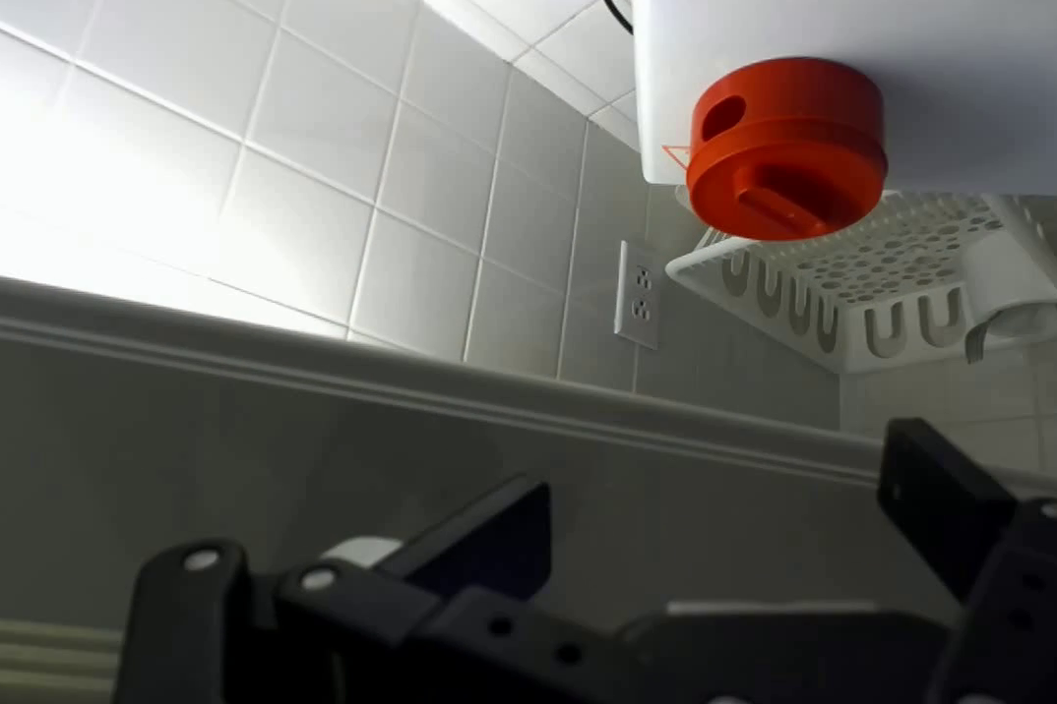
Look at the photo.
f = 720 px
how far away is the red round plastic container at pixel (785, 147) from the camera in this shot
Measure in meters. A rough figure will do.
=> 0.41
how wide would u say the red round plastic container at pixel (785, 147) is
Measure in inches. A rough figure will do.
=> 4
